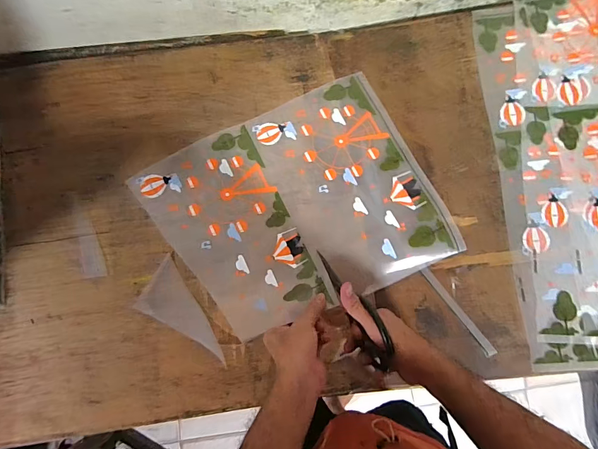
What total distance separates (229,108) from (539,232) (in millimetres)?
540

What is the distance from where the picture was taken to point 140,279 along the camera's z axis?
57.6 centimetres

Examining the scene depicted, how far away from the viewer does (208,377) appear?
0.56 m

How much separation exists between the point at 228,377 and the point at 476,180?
49.9cm

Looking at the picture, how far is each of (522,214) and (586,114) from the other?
0.638 feet

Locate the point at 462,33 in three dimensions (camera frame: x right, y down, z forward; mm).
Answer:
(285, -332, 632)

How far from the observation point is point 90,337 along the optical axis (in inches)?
22.39

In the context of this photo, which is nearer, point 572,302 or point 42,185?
point 572,302

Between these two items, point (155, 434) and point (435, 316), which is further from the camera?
point (155, 434)

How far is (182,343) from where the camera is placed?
0.56 metres

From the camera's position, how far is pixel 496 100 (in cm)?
61.0

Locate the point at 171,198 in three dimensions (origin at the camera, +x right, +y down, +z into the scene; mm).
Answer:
(-208, -42, 601)

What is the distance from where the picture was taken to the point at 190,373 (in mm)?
554

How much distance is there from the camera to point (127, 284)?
0.58 meters

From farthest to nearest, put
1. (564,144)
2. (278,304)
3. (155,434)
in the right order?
1. (155,434)
2. (564,144)
3. (278,304)

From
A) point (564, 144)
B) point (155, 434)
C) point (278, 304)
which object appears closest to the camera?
point (278, 304)

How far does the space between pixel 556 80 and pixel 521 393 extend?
1.15 m

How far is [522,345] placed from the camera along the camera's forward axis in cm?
53.9

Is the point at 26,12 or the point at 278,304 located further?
the point at 26,12

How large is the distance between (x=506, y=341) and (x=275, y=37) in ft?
2.09

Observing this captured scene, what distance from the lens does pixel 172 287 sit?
22.50 inches

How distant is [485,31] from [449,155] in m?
0.23

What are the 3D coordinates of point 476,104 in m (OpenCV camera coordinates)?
(0.298, -0.201, 0.608)
